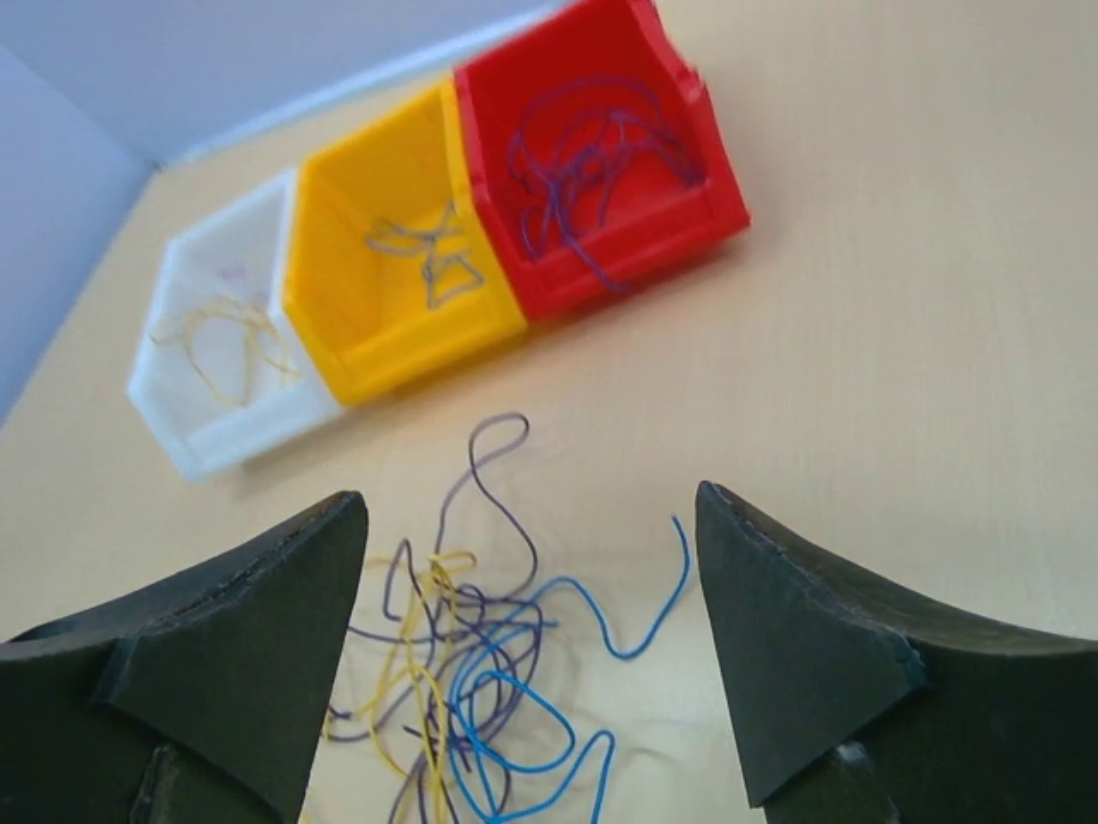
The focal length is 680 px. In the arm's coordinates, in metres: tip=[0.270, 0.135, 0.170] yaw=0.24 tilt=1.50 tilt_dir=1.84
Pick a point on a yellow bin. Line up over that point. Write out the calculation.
Yellow bin: at (398, 290)
Spot straight below the gripper: (716, 669)
Error right in the picture ≈ -0.172 m
Error up in the picture ≈ 0.264 m
Picture right, in the arm's axes = (cos(yaw), sin(yaw)) = (cos(0.24), sin(0.24)) = (0.971, 0.238)
Picture up, in the arm's axes = (-sin(yaw), cos(yaw)) = (-0.238, 0.971)
Move = error right · picture right + error up · picture up = -0.172 · (0.971, 0.238) + 0.264 · (-0.238, 0.971) = (-0.230, 0.215) m
Target = tip + move = (0.270, 0.135) + (-0.230, 0.215) = (0.040, 0.350) m
Length of the move = √((-0.230)² + 0.215²) = 0.315 m
Lined up before the move (within 0.02 m)? 0.315 ≥ 0.02, so no
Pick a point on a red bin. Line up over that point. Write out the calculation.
Red bin: at (604, 59)
Spot straight below the gripper: (716, 669)
Error right in the picture ≈ 0.000 m
Error up in the picture ≈ 0.346 m
Picture right, in the arm's axes = (cos(yaw), sin(yaw)) = (cos(0.24), sin(0.24)) = (0.971, 0.238)
Picture up, in the arm's axes = (-sin(yaw), cos(yaw)) = (-0.238, 0.971)
Move = error right · picture right + error up · picture up = 0.000 · (0.971, 0.238) + 0.346 · (-0.238, 0.971) = (-0.082, 0.336) m
Target = tip + move = (0.270, 0.135) + (-0.082, 0.336) = (0.188, 0.471) m
Length of the move = √((-0.082)² + 0.336²) = 0.346 m
Lined up before the move (within 0.02 m)? 0.346 ≥ 0.02, so no
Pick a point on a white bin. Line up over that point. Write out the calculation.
White bin: at (184, 412)
Spot straight below the gripper: (716, 669)
Error right in the picture ≈ -0.293 m
Error up in the picture ≈ 0.177 m
Picture right, in the arm's axes = (cos(yaw), sin(yaw)) = (cos(0.24), sin(0.24)) = (0.971, 0.238)
Picture up, in the arm's axes = (-sin(yaw), cos(yaw)) = (-0.238, 0.971)
Move = error right · picture right + error up · picture up = -0.293 · (0.971, 0.238) + 0.177 · (-0.238, 0.971) = (-0.327, 0.102) m
Target = tip + move = (0.270, 0.135) + (-0.327, 0.102) = (-0.057, 0.237) m
Length of the move = √((-0.327)² + 0.102²) = 0.343 m
Lined up before the move (within 0.02 m)? 0.343 ≥ 0.02, so no
